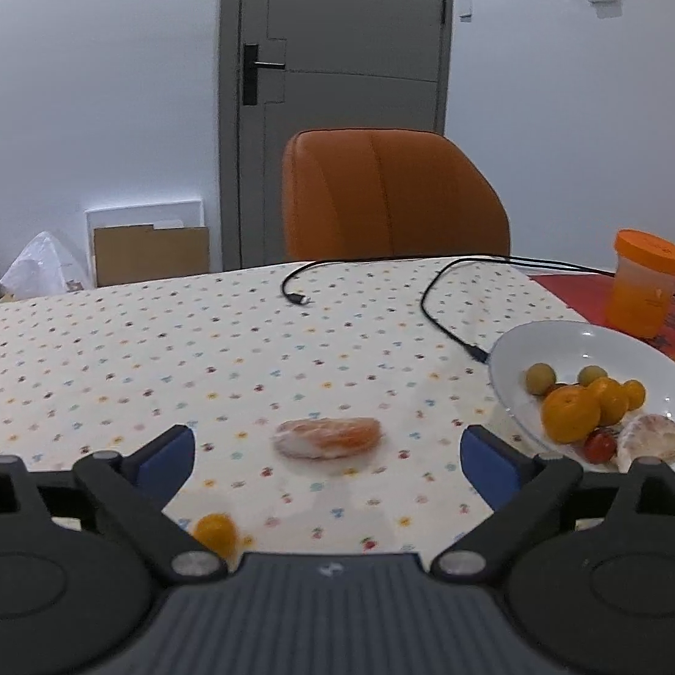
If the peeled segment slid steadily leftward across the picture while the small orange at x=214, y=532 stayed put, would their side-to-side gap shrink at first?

Yes

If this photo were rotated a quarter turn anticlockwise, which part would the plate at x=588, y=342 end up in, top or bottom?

Top

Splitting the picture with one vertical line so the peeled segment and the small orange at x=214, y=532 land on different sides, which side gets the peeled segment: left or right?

Right

